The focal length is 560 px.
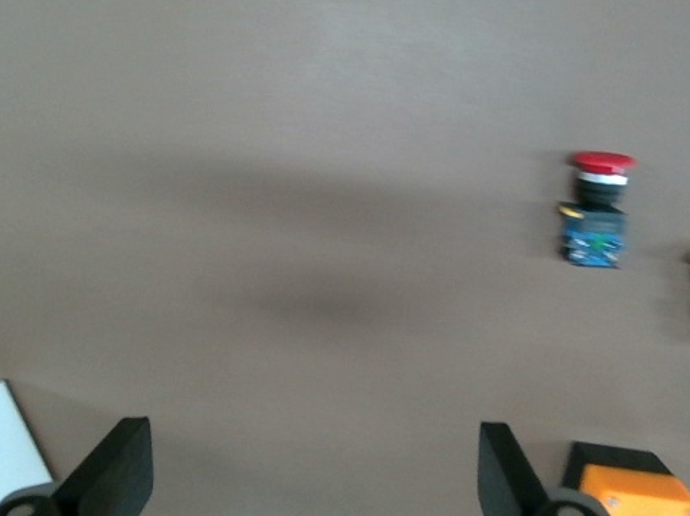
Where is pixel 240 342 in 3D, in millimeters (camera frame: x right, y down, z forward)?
(-80, 64, 435)

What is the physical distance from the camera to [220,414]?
452mm

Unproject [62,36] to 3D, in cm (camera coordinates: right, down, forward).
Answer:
(-19.4, -15.2, 37.8)

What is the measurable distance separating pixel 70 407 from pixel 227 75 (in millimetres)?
290

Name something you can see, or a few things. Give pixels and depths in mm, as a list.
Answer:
- orange box [635,497]: 393 mm

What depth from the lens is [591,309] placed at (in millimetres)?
421

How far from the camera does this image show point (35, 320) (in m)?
0.434

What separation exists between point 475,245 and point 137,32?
28.1 cm

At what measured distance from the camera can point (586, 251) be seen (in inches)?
15.04

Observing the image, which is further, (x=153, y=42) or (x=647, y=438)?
(x=647, y=438)

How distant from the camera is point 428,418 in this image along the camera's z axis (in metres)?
0.449

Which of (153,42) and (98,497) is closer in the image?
(98,497)

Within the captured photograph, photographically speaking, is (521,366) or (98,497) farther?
(521,366)

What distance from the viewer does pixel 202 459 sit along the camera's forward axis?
46.3cm

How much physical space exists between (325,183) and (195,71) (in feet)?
0.390

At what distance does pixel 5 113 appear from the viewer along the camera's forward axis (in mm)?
393

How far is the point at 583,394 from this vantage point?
0.440 meters

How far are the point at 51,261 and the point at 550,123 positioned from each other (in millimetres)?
379
